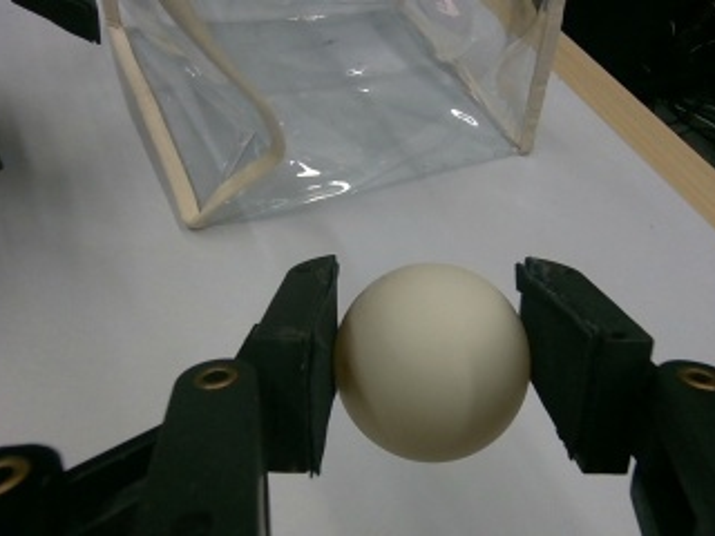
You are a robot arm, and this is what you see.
- Distance of point 624,50 from the lens? In centimeters, please. Format: JSON
- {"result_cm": 137.5}
- If I'm looking through this camera, how far away is point 510,483? In centimeters, please. Format: JSON
- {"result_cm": 21.7}
- Please determine whether point 94,204 is closer to the camera than point 682,90. Format: JSON
- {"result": true}
- What's the straight distance from point 682,90 over to point 521,237? In centimeters, please. Format: JSON
- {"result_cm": 170.3}
